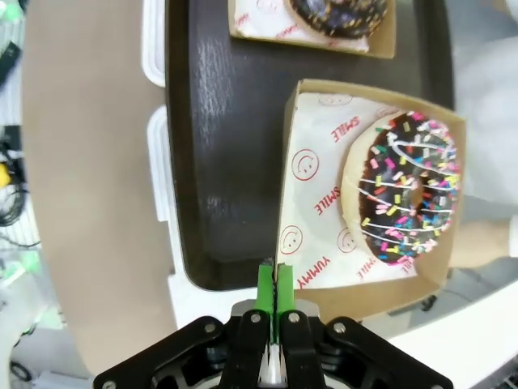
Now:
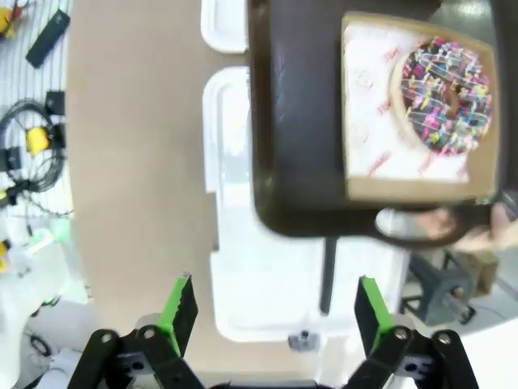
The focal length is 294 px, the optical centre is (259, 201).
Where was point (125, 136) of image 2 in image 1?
[81, 174]
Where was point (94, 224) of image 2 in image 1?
[61, 256]
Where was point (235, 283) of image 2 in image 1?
[195, 299]
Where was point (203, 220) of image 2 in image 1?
[159, 245]
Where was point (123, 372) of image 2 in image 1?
on the gripper
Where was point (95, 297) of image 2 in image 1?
[69, 323]
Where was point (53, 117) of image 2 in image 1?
[11, 152]
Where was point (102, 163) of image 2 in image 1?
[62, 200]
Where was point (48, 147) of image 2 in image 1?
[10, 182]
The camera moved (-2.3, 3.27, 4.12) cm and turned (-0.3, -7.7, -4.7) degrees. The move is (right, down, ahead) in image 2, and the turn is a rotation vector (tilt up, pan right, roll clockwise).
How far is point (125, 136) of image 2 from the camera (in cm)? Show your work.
Match in image 1: (81, 174)
Lens distortion: too large to triangulate
Depth ≈ 42.6 cm
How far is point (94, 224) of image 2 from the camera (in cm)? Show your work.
Match in image 1: (61, 256)
Lens distortion: too large to triangulate
Depth ≈ 46.1 cm
